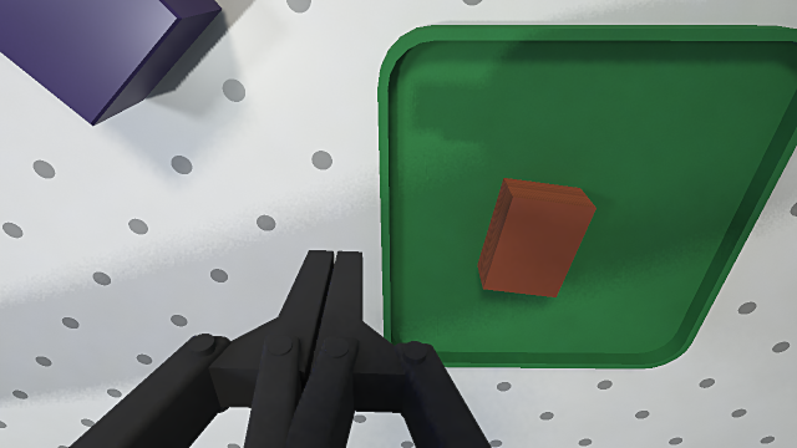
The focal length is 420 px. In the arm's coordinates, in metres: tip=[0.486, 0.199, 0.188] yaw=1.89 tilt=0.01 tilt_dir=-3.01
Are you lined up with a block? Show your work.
Block: at (533, 237)
Going straight down, the gripper lands at: (364, 143)
Offset right in the picture ~ 0.081 m
Offset up in the picture ~ -0.033 m
Picture right, in the arm's axes = (cos(yaw), sin(yaw)) = (cos(1.89), sin(1.89)) = (-0.314, 0.949)
Picture up, in the arm's axes = (-sin(yaw), cos(yaw)) = (-0.949, -0.314)
Move = offset right * picture right + offset up * picture up = 0.081 * (-0.314, 0.949) + (-0.033) * (-0.949, -0.314) = (0.006, 0.087) m
Goal = tip + move = (0.486, 0.199) + (0.006, 0.087) = (0.492, 0.286) m
Distance to move = sqrt(0.006**2 + 0.087**2) = 0.087 m
Lined up (within 0.02 m)? 0.087 >= 0.02, so no
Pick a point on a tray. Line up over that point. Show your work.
Tray: at (595, 131)
Going straight down, the gripper lands at: (364, 143)
Offset right in the picture ~ 0.105 m
Offset up in the picture ~ 0.012 m
Picture right, in the arm's axes = (cos(yaw), sin(yaw)) = (cos(1.89), sin(1.89)) = (-0.314, 0.949)
Picture up, in the arm's axes = (-sin(yaw), cos(yaw)) = (-0.949, -0.314)
Move = offset right * picture right + offset up * picture up = 0.105 * (-0.314, 0.949) + 0.012 * (-0.949, -0.314) = (-0.044, 0.096) m
Goal = tip + move = (0.486, 0.199) + (-0.044, 0.096) = (0.442, 0.295) m
Distance to move = sqrt((-0.044)**2 + 0.096**2) = 0.106 m
Lined up before moving (within 0.02 m)? 0.106 >= 0.02, so no
